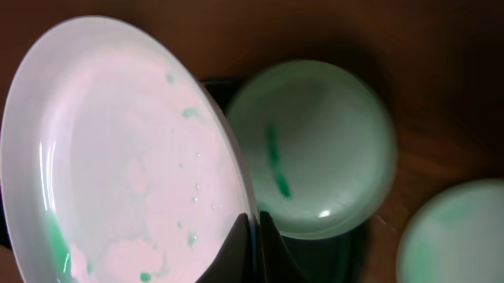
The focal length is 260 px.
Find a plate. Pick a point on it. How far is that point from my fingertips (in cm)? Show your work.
Where the fingertips would meet: at (249, 234), depth ≈ 9.5 cm
Plate: at (309, 117), depth ≈ 30.1 cm
Forward = object depth - fingertip depth = 30.1 - 9.5 = 20.6 cm
Right of the fingertips ≈ 7.0 cm
Down from the fingertips ≈ -6.2 cm
Distance = √(forward² + right² + down²) = √(20.6² + 7.0² + (-6.2)²) = 22.6 cm
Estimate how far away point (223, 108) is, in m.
0.345
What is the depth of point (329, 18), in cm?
32.5
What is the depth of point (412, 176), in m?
0.265
